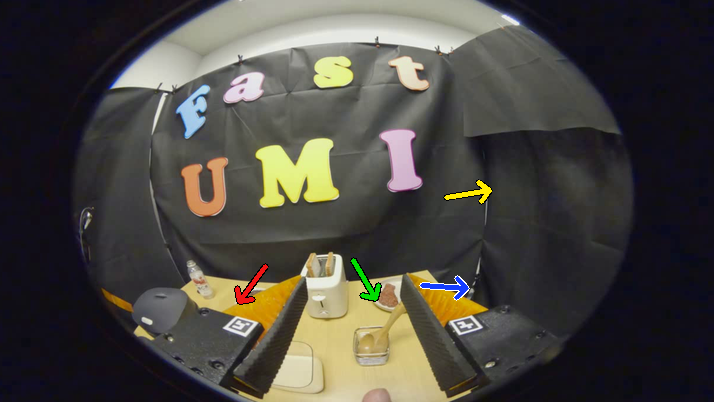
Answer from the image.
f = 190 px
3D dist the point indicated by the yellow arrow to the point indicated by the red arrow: 126.8 cm
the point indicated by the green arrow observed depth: 56.0 cm
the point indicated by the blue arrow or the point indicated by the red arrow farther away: the point indicated by the blue arrow
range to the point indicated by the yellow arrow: 80.4 cm
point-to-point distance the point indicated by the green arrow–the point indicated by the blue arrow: 72.4 cm
